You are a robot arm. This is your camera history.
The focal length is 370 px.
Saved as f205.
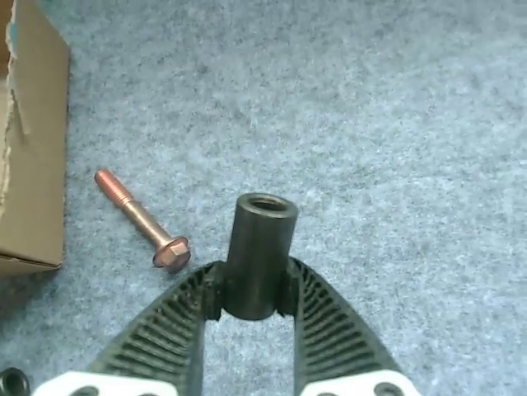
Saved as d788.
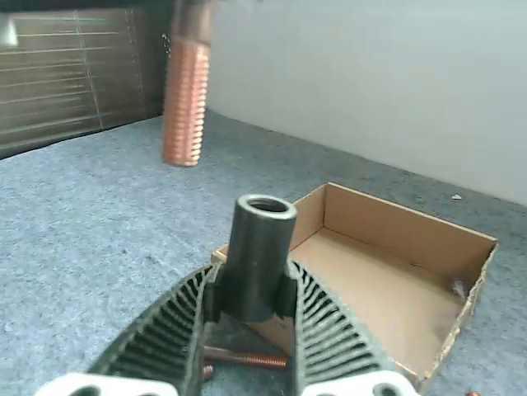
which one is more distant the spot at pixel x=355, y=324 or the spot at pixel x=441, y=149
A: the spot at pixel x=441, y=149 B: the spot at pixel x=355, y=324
A
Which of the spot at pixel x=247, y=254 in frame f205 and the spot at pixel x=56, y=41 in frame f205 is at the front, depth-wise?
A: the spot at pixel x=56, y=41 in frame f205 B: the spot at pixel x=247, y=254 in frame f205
B
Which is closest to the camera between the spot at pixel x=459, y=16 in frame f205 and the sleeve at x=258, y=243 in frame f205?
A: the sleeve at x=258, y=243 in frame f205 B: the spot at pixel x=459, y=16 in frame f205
A
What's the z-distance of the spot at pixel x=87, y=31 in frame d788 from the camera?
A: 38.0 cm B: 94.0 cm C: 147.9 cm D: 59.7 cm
D
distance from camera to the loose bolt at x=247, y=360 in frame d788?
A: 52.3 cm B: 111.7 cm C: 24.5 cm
C
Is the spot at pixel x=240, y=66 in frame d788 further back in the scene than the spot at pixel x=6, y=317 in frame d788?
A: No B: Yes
B
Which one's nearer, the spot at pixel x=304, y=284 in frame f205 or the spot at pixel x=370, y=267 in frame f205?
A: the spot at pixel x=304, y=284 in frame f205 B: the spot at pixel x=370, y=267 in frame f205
A
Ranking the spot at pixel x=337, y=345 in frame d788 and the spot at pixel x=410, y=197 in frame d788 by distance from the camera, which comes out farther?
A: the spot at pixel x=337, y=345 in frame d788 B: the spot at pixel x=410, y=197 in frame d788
B
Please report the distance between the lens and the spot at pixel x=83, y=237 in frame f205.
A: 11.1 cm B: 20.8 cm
B
